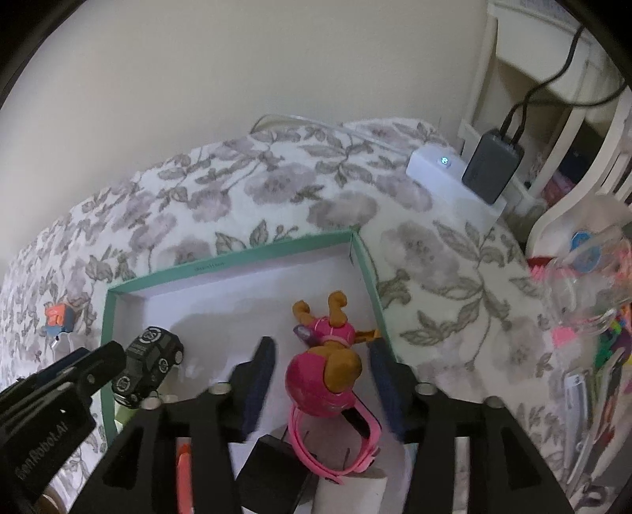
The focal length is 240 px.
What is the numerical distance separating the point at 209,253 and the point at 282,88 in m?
0.264

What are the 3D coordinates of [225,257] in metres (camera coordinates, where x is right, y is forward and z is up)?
(-0.073, 0.174, 0.016)

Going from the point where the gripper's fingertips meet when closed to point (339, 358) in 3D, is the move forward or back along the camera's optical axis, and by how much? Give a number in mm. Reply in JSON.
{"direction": "back", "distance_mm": 19}

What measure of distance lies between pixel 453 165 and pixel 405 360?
21.0 centimetres

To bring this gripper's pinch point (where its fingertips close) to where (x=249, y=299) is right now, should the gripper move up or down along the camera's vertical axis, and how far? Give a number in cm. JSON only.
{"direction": "up", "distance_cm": 2.0}

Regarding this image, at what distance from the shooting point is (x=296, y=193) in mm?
237

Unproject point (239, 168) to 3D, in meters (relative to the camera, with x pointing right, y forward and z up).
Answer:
(-0.099, 0.262, 0.133)

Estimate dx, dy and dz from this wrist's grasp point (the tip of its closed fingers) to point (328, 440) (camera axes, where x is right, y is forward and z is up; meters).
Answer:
(0.004, 0.008, -0.073)

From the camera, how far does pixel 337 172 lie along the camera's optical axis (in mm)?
251

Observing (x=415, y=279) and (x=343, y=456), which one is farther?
(x=415, y=279)

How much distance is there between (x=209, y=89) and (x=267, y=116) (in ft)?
0.336

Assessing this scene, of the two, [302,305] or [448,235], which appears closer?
[302,305]

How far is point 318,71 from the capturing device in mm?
254

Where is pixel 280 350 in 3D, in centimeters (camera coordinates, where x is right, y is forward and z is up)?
(-2.9, 16.7, -5.2)

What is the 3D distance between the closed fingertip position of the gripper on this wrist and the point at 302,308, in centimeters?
4.6

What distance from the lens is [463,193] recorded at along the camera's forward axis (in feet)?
0.677

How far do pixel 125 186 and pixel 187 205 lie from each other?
0.595 feet

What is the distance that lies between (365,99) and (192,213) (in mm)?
307

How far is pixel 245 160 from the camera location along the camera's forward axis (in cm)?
26.8

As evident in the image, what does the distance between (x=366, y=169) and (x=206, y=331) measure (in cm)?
23.2

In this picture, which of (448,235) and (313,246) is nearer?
(313,246)

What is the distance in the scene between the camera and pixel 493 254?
0.201 m

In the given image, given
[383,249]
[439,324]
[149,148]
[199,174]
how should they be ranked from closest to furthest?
[439,324], [383,249], [199,174], [149,148]

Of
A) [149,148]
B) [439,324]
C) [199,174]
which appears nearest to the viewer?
[439,324]

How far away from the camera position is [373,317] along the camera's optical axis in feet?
0.576

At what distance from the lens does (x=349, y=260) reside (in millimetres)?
197

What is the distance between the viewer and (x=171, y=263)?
20.5 centimetres
